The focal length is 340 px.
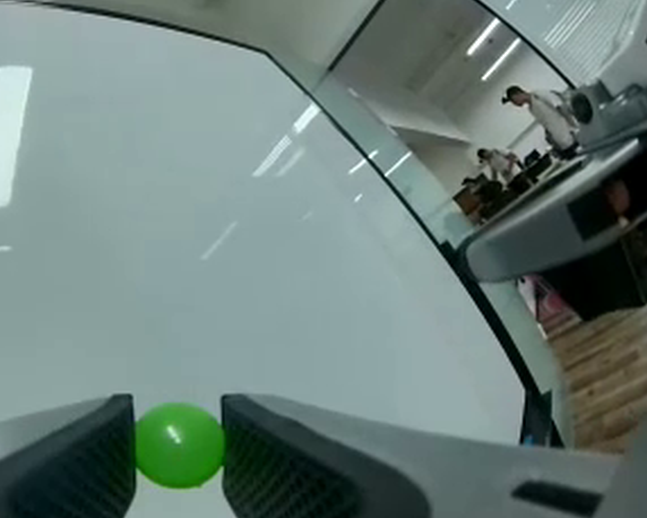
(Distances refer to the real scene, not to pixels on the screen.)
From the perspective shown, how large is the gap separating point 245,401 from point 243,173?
306 millimetres

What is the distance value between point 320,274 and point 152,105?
0.854 feet

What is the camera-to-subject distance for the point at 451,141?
3.826 meters

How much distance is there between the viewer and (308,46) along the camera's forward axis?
7.108ft

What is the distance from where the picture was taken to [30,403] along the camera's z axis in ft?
0.394

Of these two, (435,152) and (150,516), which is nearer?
(150,516)

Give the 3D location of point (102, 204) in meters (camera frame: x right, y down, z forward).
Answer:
(-0.158, -0.040, 0.211)

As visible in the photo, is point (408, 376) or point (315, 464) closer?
point (315, 464)

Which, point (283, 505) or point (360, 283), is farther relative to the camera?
point (360, 283)

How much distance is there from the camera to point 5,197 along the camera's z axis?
0.154 metres

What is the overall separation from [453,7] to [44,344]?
2961 mm

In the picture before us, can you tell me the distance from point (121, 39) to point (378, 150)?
1428 millimetres

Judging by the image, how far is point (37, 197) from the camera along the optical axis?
17.3 centimetres

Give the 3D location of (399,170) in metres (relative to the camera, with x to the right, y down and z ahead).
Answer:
(0.358, -0.395, 1.632)

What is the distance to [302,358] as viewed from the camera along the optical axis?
279mm

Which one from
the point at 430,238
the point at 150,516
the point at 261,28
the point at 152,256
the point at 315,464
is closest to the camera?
the point at 315,464

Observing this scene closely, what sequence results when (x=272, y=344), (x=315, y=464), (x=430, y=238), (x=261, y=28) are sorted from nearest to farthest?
(x=315, y=464), (x=272, y=344), (x=430, y=238), (x=261, y=28)

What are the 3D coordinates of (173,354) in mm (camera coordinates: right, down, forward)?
(-90, 62, 197)

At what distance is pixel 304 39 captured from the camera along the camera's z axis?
7.091 ft

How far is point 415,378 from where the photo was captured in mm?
385

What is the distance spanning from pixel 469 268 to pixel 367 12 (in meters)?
2.321

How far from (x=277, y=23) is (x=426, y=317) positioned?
98.03 inches

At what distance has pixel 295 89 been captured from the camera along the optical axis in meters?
0.681
